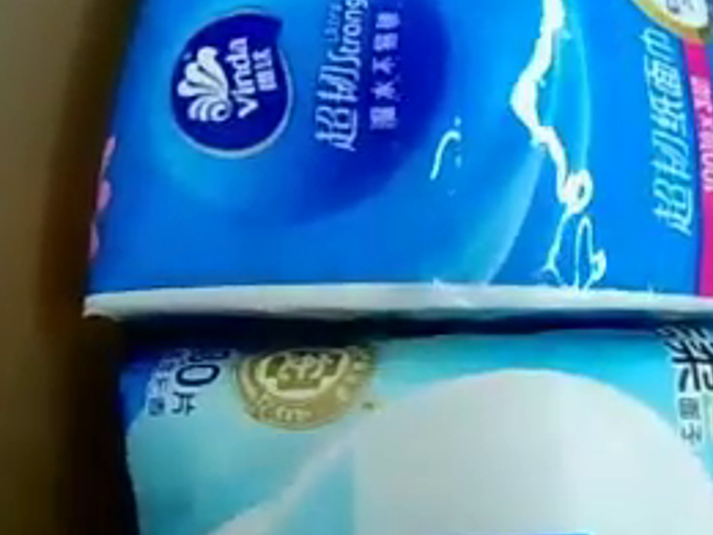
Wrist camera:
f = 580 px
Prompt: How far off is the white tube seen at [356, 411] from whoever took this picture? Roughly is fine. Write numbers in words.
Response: white tube not visible

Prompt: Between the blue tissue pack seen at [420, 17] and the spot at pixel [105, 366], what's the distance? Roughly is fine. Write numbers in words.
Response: eight centimetres

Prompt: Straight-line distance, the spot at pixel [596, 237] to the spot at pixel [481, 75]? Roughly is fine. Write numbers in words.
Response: two centimetres

